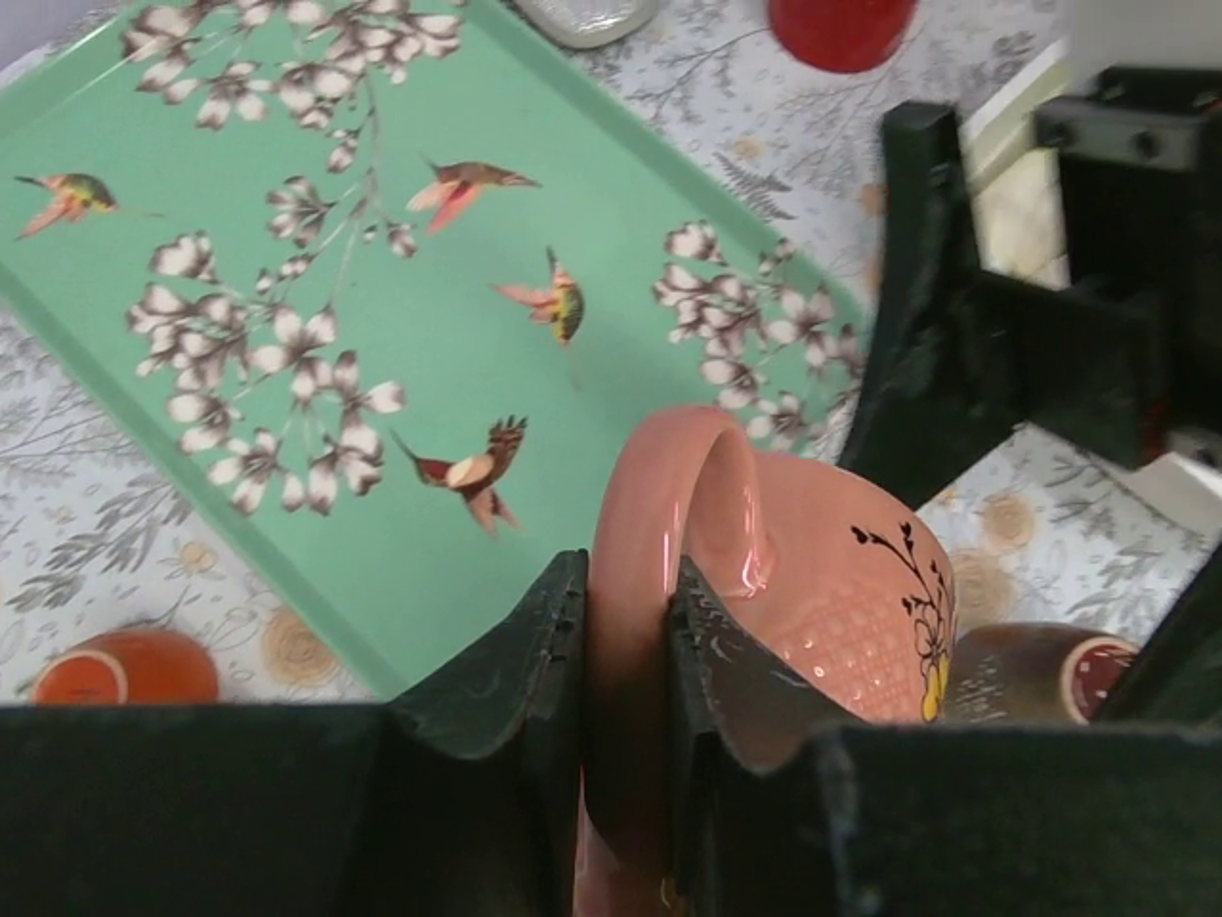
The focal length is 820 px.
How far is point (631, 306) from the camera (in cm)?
44.0
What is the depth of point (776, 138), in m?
0.482
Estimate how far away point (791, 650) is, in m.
0.145
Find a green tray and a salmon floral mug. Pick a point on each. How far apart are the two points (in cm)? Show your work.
Green tray: at (258, 266), depth: about 43.4 cm
Salmon floral mug: at (820, 558), depth: about 15.7 cm
Gap in the image plane: about 26.6 cm
Depth gap = 43.4 - 15.7 = 27.7 cm
Straight-line distance = sqrt(gap in the image plane^2 + depth gap^2) = sqrt(26.6^2 + 27.7^2) = 38.4 cm
